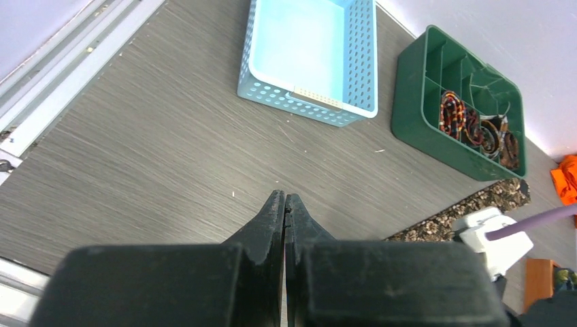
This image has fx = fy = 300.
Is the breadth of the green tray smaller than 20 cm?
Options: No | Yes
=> No
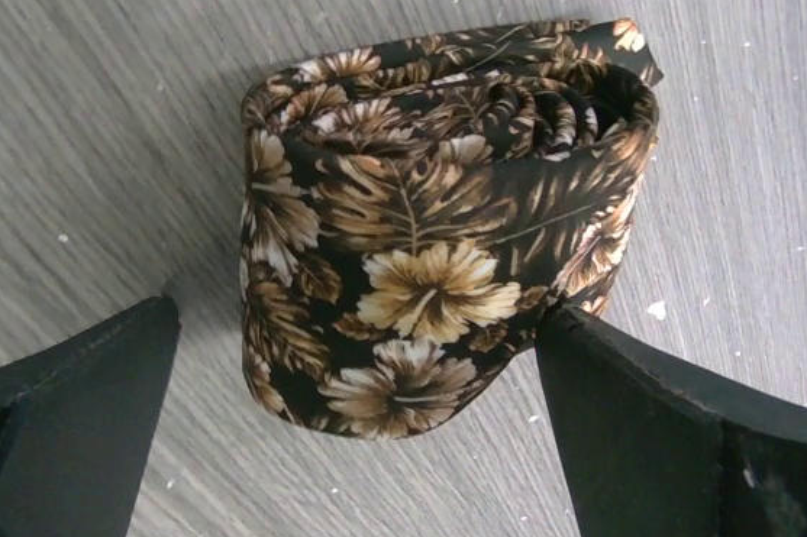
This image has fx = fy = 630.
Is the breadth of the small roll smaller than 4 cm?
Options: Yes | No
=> No
